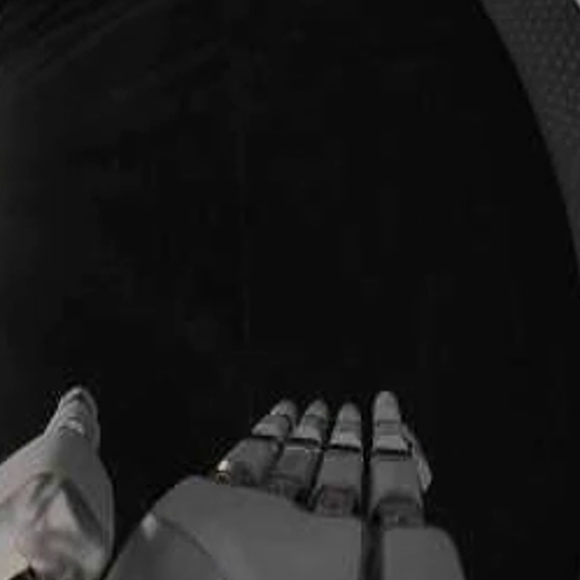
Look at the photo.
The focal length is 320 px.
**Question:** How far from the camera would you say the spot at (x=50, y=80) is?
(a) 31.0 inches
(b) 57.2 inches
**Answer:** a

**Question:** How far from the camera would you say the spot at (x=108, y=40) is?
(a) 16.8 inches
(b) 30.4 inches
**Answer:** b

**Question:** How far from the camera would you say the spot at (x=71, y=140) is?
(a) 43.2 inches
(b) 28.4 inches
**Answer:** b

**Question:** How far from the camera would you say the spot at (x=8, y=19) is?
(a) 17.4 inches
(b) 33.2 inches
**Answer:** b

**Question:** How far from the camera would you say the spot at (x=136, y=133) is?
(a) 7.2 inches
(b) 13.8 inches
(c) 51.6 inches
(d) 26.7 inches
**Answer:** d

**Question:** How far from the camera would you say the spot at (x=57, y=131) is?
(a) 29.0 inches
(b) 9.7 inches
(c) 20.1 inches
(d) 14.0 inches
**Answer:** a

